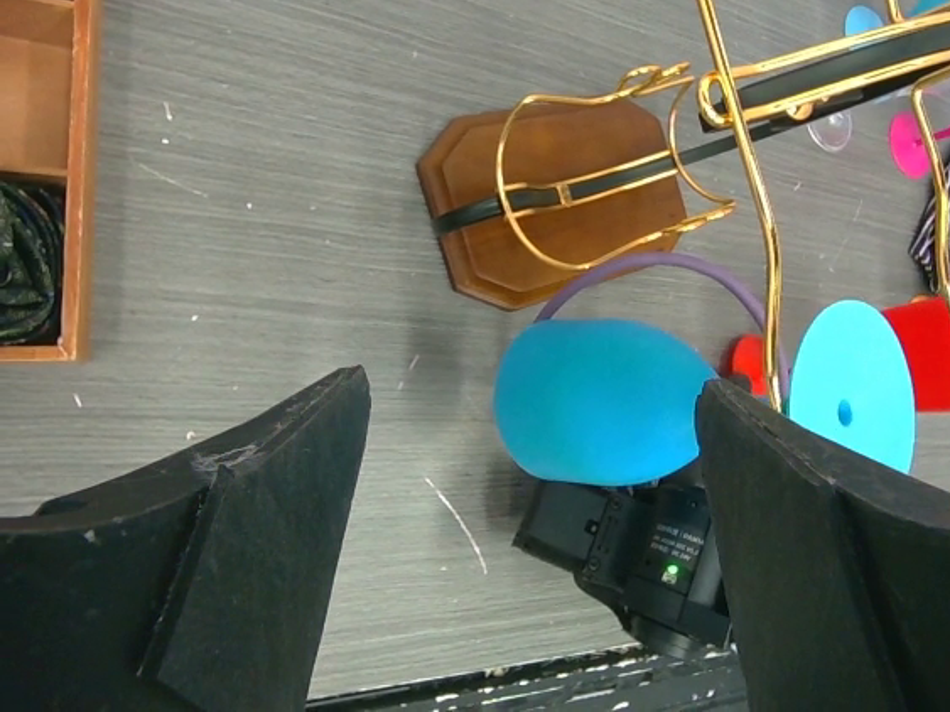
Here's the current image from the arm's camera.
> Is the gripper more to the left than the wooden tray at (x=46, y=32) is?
No.
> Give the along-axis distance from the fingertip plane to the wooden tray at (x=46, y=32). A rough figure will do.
9 in more.
